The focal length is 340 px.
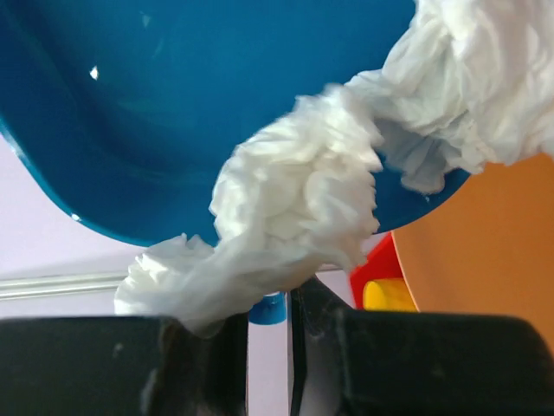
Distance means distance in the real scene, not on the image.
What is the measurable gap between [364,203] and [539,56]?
2.06 inches

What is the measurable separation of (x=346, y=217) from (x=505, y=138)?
0.047 m

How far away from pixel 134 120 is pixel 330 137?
62 millimetres

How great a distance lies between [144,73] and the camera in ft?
0.305

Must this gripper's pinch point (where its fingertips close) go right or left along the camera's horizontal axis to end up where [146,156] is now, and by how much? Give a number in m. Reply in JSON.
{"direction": "left", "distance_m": 0.038}

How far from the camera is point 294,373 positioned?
7.9 cm

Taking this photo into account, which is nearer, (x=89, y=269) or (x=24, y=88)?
(x=24, y=88)

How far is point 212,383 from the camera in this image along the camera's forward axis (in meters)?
0.056

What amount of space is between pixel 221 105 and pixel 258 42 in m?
0.021

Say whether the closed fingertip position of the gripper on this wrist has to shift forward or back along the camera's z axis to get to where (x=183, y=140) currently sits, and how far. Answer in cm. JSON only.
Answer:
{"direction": "back", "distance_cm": 4.3}

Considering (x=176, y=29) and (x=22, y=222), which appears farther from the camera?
(x=22, y=222)

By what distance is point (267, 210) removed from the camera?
0.214ft

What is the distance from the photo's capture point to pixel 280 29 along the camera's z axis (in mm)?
90

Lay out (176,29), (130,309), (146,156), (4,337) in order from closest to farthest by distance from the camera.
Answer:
(4,337)
(130,309)
(176,29)
(146,156)

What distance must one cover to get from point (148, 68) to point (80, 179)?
36 mm

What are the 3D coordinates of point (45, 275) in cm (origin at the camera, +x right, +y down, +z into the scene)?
(-44.9, 12.6, 64.9)

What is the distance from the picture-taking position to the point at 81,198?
0.094 meters

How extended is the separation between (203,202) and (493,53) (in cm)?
8.8

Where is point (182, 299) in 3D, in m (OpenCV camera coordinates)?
(-0.017, 0.016, 0.061)

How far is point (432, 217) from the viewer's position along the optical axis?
20.6cm

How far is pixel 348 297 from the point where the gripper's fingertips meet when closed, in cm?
62.8

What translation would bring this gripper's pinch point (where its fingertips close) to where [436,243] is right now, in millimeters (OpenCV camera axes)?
(97, 2, 50)

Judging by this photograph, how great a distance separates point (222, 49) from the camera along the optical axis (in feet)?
0.301

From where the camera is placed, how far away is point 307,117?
0.241 ft

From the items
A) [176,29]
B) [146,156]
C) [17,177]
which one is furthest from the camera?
[17,177]

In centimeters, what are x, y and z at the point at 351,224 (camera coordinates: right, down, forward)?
(1.4, 0.3, 6.6)

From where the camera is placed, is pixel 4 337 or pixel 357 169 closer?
pixel 4 337
